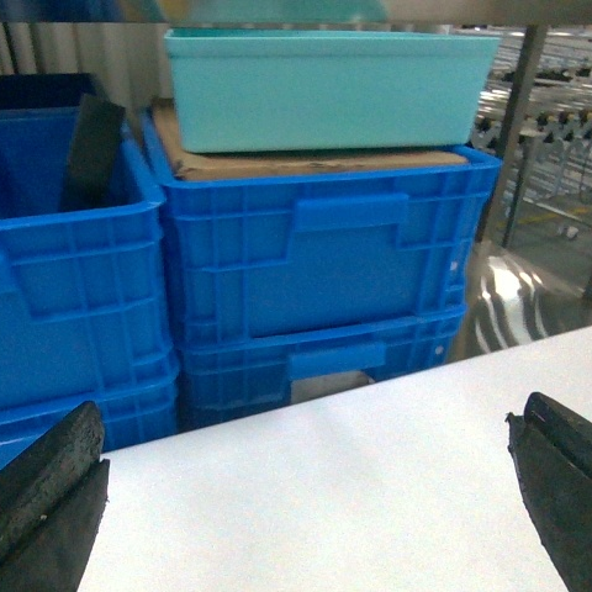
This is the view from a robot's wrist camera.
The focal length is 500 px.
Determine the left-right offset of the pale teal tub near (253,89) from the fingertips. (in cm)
left by 1.7
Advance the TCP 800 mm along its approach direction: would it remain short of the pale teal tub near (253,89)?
No.
